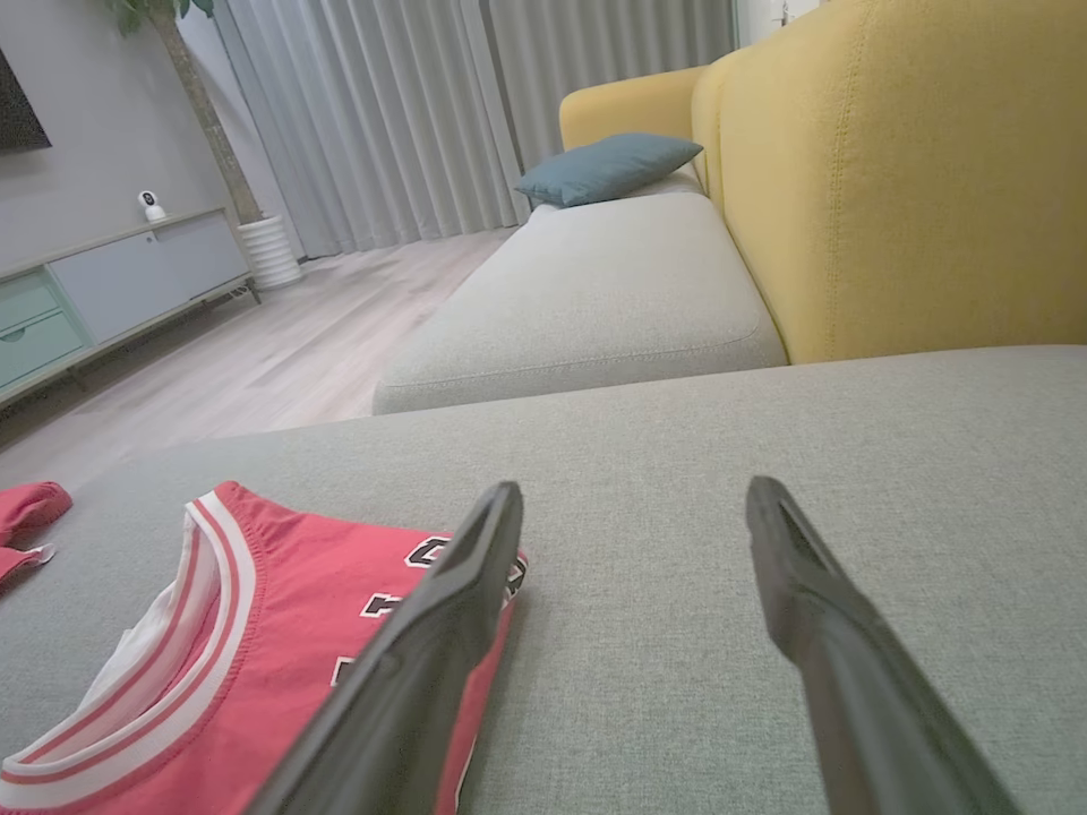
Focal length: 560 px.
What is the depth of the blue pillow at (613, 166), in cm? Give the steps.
Real size: about 53.3 cm
Edges: (528, 196), (688, 141)
Size in pixels = sqrt((688 - 528)^2 + (196 - 141)^2) = 169 px
Distance from the camera = focal length * real size / size in pixels = 560 * 53.3 / 169 = 176.6 cm
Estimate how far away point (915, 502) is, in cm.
32.1
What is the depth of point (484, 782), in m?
0.231
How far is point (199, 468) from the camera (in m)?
0.534
